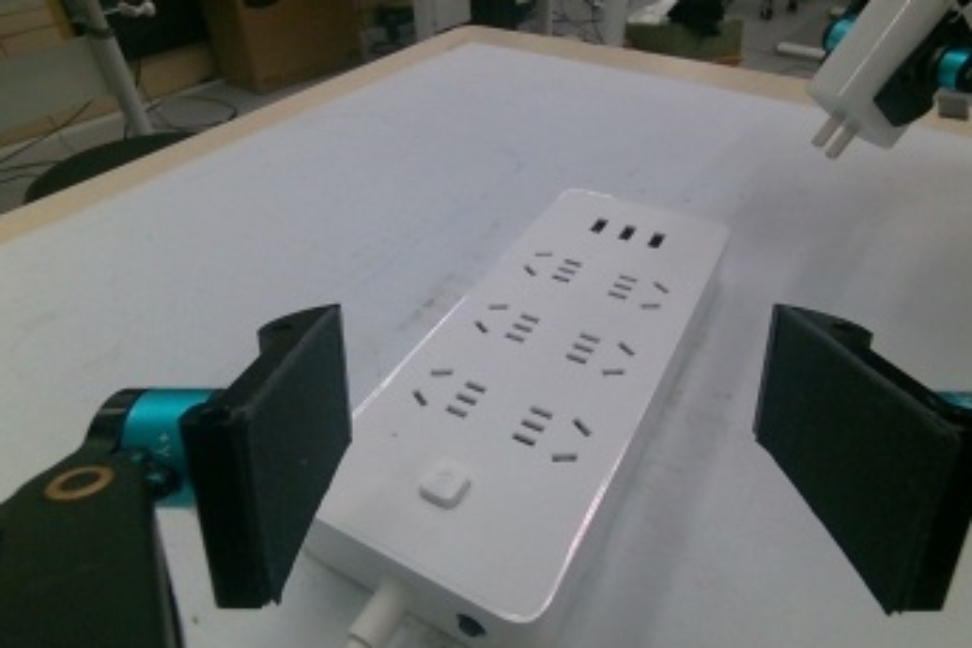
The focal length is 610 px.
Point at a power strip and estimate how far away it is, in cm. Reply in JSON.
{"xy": [505, 424], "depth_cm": 20.1}
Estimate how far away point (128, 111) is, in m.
1.604
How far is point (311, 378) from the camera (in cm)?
9.1
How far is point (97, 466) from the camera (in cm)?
6.7
